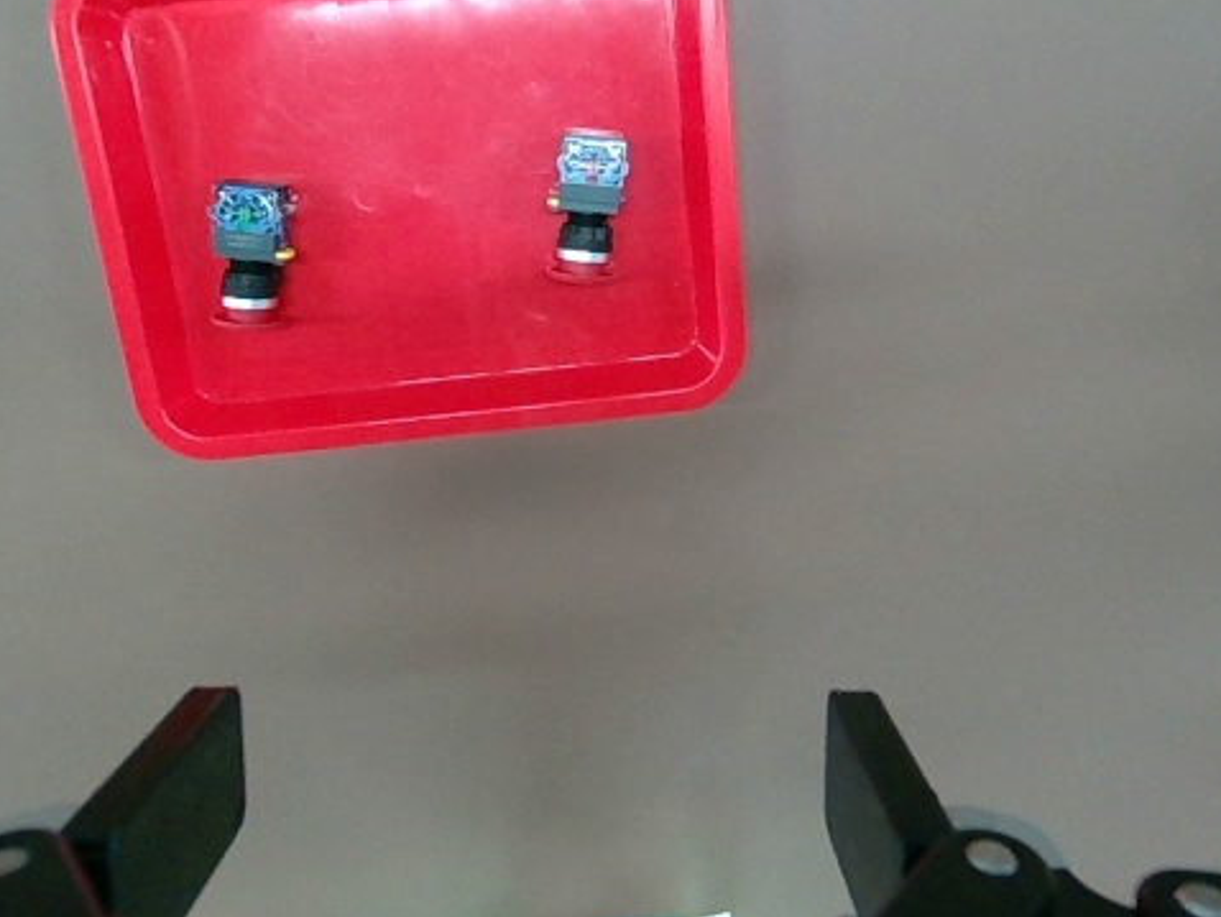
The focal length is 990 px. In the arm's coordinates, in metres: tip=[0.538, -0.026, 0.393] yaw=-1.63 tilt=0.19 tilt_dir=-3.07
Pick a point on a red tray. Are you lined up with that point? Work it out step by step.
Red tray: pixel (397, 72)
Where the gripper would land: (560, 262)
Error right in the image: about -0.082 m
Error up in the image: about 0.097 m
Image right, in the arm's axes = (cos(yaw), sin(yaw)) = (cos(-1.63), sin(-1.63)) = (-0.059, -0.998)
Image up, in the arm's axes = (-sin(yaw), cos(yaw)) = (0.998, -0.059)
Move = error right * image right + error up * image up = -0.082 * (-0.059, -0.998) + 0.097 * (0.998, -0.059) = (0.102, 0.076) m
Target = tip + move = (0.538, -0.026) + (0.102, 0.076) = (0.640, 0.050) m
Distance to move = sqrt(0.102^2 + 0.076^2) = 0.127 m
Lined up (within 0.02 m)? 0.127 >= 0.02, so no
